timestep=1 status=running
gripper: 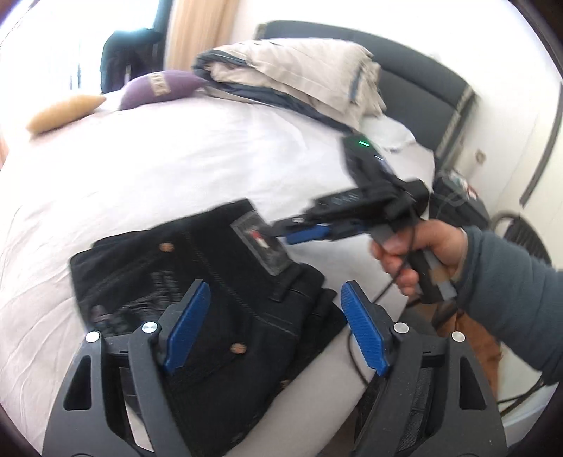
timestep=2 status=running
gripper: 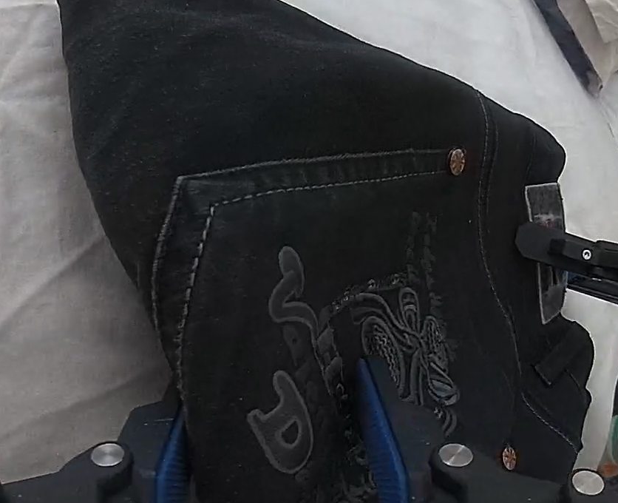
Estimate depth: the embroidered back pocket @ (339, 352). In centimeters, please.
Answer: 12.0 centimetres
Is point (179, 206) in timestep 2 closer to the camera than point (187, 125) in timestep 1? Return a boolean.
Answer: true
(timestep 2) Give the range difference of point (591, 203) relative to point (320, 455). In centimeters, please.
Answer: 36.0 centimetres
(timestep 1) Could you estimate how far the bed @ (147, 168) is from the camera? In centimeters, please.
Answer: 37.2 centimetres
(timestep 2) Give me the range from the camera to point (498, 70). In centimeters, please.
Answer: 38.0 centimetres
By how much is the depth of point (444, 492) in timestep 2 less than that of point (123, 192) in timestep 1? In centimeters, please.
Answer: 23.7 centimetres
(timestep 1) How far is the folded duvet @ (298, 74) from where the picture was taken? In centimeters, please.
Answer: 77.4 centimetres
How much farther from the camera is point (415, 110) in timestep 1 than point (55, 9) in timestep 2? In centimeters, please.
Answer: 101.0 centimetres
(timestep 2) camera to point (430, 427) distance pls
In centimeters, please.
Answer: 8.9 centimetres
